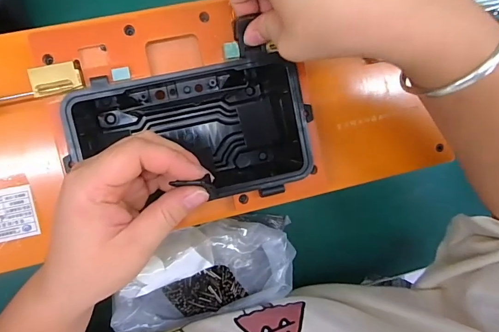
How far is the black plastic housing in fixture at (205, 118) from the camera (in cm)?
30.7
